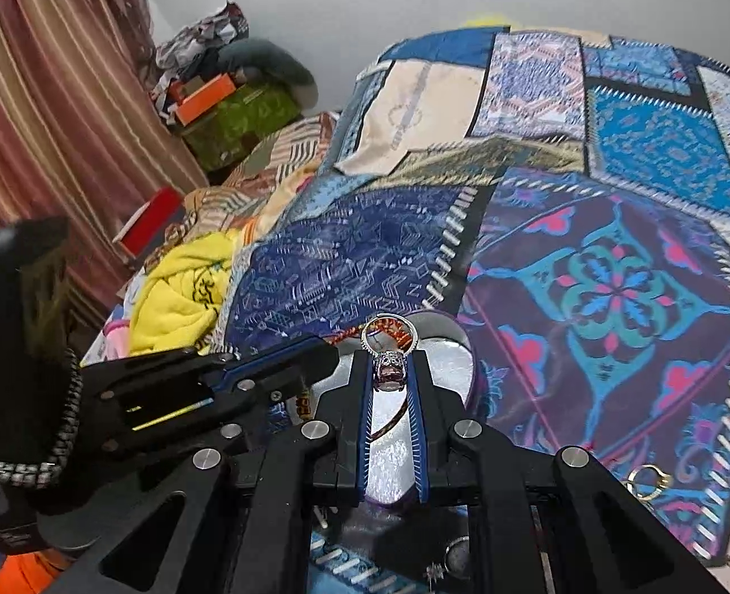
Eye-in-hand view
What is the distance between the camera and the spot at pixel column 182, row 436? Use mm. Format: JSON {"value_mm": 99}
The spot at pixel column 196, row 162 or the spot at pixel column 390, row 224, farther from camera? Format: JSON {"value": "spot at pixel column 196, row 162"}
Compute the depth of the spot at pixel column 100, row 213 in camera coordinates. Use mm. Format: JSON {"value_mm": 1324}
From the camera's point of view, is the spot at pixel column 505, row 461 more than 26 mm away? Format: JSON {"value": true}
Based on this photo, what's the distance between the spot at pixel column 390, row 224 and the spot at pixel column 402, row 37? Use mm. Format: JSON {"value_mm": 1324}
